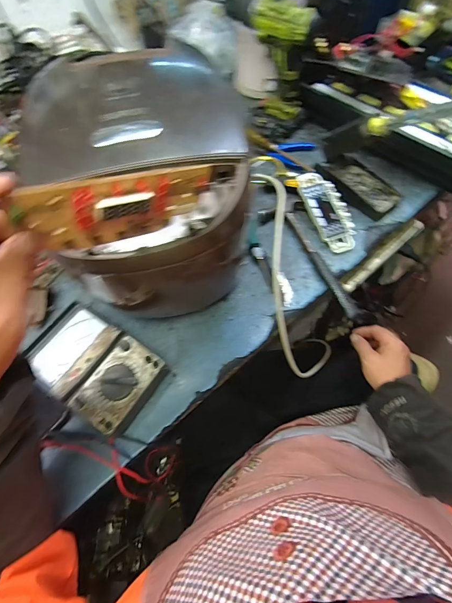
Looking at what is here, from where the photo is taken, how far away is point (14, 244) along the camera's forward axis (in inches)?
8.12

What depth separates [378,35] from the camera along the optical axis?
2.005ft

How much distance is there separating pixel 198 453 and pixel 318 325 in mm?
814

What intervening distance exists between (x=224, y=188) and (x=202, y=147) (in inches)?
1.88

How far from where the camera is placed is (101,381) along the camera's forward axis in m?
0.406

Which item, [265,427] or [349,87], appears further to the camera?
[349,87]

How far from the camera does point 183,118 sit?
0.325m

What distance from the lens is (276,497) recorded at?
0.283 metres

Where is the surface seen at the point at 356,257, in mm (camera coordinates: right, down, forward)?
(219, -74, 526)

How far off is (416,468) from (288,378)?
0.838 ft

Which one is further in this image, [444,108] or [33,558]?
[444,108]

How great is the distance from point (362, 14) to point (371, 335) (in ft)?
2.403

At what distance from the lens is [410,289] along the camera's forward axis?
1348mm

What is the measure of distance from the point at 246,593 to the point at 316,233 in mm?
490

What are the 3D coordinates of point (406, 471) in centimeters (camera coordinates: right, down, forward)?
(27.2, 25.5, 48.1)

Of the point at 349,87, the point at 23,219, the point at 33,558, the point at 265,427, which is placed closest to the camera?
the point at 23,219

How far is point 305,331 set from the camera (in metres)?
1.062

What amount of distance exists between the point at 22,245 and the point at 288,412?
0.569 meters

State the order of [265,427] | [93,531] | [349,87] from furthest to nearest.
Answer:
[93,531] → [349,87] → [265,427]

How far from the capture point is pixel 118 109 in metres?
0.321

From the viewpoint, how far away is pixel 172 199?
0.268m

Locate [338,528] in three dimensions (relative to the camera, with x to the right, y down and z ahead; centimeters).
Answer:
(7.9, 15.9, 22.6)

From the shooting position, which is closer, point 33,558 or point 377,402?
point 33,558
